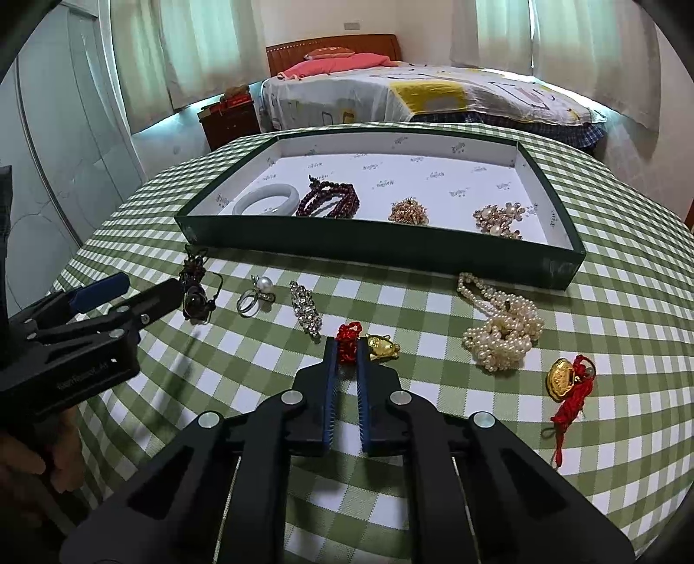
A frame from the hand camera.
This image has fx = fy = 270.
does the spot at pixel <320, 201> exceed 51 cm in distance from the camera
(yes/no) No.
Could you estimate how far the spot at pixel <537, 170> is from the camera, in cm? 19.7 cm.
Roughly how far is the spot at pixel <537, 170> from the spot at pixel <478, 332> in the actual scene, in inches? 7.5 in.
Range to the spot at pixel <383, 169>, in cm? 28.2 cm.
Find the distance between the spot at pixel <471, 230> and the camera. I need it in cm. 19.2 cm.
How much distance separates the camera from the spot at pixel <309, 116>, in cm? 99.4 cm.
